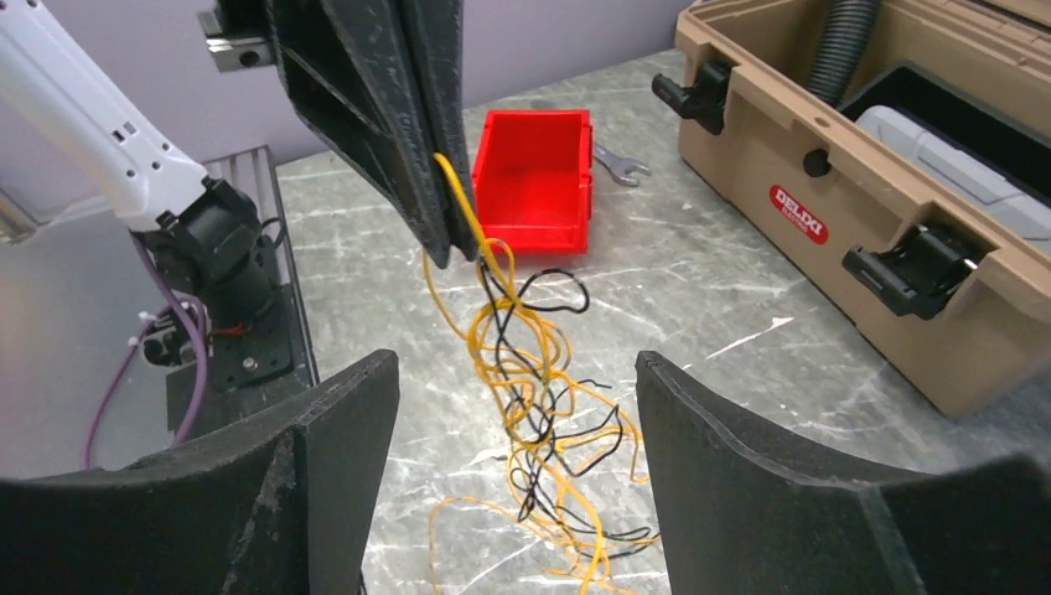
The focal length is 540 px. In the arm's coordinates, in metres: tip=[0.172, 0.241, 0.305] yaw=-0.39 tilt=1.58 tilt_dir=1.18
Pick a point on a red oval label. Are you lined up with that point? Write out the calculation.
Red oval label: at (804, 220)
Spot straight below the gripper: below the picture
Gap right in the picture ≈ 0.245 m
Gap up in the picture ≈ 0.299 m
Picture right, in the arm's axes = (cos(yaw), sin(yaw)) = (cos(-0.39), sin(-0.39)) = (0.925, -0.380)
Picture up, in the arm's axes = (-sin(yaw), cos(yaw)) = (0.380, 0.925)
Move = gap right × picture right + gap up × picture up = 0.245 × (0.925, -0.380) + 0.299 × (0.380, 0.925) = (0.340, 0.183) m
Goal = tip + move = (0.172, 0.241) + (0.340, 0.183) = (0.512, 0.424) m
Length of the move = √(0.340² + 0.183²) = 0.386 m
Lined up (within 0.02 m)? 0.386 ≥ 0.02, so no
